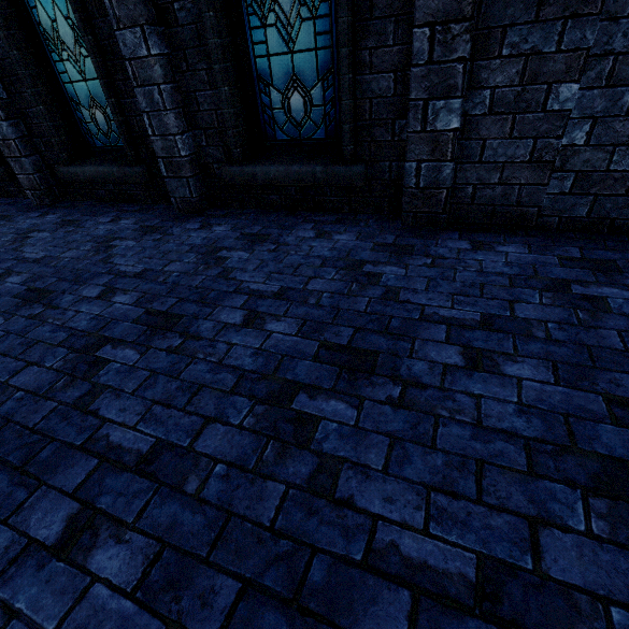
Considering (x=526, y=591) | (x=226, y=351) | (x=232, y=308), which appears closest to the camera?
(x=526, y=591)

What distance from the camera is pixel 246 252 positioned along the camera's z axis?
11.3 ft

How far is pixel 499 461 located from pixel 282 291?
1.85m

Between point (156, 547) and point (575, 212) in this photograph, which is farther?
point (575, 212)

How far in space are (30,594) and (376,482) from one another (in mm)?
1382

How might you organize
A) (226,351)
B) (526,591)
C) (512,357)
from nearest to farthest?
(526,591), (512,357), (226,351)

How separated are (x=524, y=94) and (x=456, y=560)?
10.5 feet

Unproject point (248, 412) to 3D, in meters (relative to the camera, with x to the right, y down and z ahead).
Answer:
(-0.36, 0.53, 1.85)

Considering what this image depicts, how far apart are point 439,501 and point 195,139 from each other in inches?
175

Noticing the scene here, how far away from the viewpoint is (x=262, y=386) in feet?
6.51

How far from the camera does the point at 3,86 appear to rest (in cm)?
471

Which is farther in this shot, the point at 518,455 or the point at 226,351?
the point at 226,351

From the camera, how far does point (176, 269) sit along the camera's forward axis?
3.27 metres

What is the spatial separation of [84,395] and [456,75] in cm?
352

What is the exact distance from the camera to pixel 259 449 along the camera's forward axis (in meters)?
1.66

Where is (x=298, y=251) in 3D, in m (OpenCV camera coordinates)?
(-0.16, -0.62, 3.35)

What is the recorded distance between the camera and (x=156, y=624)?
1163 millimetres

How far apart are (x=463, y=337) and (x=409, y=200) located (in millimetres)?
1791

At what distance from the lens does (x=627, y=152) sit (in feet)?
8.89

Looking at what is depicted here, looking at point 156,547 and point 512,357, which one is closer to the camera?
point 156,547

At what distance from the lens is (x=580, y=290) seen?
8.03 feet

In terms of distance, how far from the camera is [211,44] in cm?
337

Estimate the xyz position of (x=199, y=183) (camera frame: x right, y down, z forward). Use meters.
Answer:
(-1.48, -1.67, 4.36)
